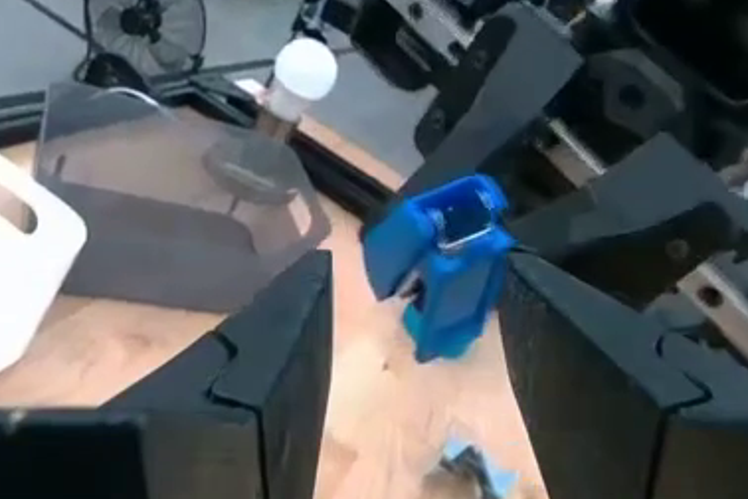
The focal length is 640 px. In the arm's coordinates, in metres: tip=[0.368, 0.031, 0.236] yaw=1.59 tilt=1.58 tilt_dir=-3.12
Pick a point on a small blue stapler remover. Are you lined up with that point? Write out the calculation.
Small blue stapler remover: at (438, 244)
Spot straight below the gripper: (412, 270)
Gap right in the image ≈ 0.001 m
Gap up in the image ≈ -0.004 m
Image right, in the arm's axes = (cos(yaw), sin(yaw)) = (cos(1.59), sin(1.59)) = (-0.019, 1.000)
Image up, in the arm's axes = (-sin(yaw), cos(yaw)) = (-1.000, -0.019)
Move = gap right × image right + gap up × image up = 0.001 × (-0.019, 1.000) + (-0.004) × (-1.000, -0.019) = (0.004, 0.001) m
Goal = tip + move = (0.368, 0.031) + (0.004, 0.001) = (0.372, 0.032) m
Length of the move = √(0.004² + 0.001²) = 0.004 m
Lined up (within 0.02 m)? 0.004 < 0.02, so yes
